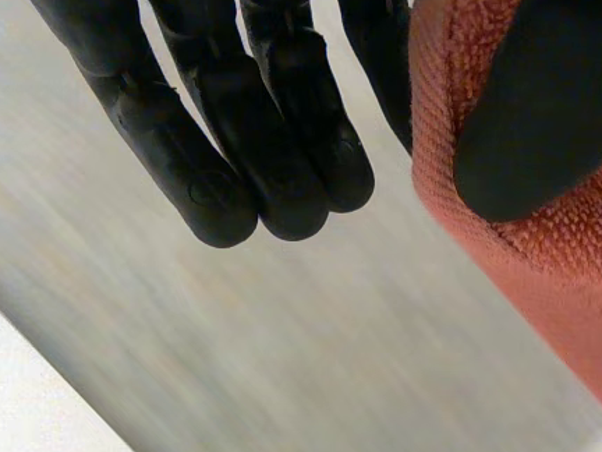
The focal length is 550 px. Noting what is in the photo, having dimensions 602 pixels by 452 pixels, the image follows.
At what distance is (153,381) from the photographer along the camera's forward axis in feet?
1.851

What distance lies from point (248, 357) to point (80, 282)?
0.607 ft

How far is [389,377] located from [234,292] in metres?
0.179

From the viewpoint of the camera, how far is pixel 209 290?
0.561 meters

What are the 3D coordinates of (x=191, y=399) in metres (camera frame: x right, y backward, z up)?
(-0.110, -0.562, -0.177)

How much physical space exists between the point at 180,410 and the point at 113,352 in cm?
9.0

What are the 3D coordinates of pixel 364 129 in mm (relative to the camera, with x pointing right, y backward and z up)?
(64, -551, 97)

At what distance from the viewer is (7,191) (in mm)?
574

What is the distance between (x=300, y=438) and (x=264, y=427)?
1.53 inches

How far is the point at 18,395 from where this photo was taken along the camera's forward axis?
54.0cm

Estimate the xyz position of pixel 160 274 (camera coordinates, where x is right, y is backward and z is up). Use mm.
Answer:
(-139, -564, -49)

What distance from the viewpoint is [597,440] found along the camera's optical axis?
53.0cm

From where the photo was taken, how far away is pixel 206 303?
1.840 ft

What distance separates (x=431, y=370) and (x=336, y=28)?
359mm

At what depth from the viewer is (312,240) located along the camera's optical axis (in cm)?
55.3

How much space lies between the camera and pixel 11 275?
1.878ft

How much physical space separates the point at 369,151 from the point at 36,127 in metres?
0.333

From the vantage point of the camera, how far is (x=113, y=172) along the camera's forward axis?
0.567m
